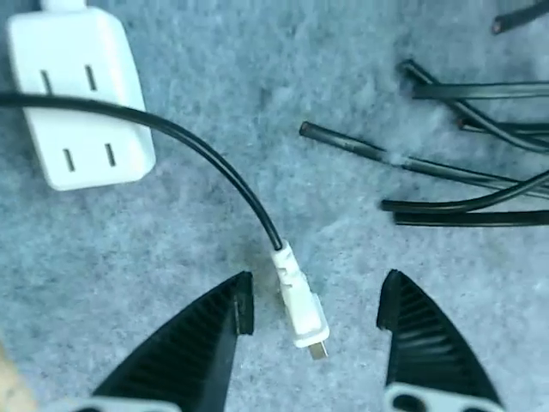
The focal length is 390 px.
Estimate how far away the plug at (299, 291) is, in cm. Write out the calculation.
True span ≈ 4.0 cm
Edges: (287, 241), (313, 344)
Span in pixels = √((313 − 287)² + (344 − 241)²) = 106 px
Depth = focal length × true span ÷ span in pixels = 390 × 4.0 ÷ 106 = 14.7 cm
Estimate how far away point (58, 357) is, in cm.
15.8
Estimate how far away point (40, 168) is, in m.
0.128
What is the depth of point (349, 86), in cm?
13.6
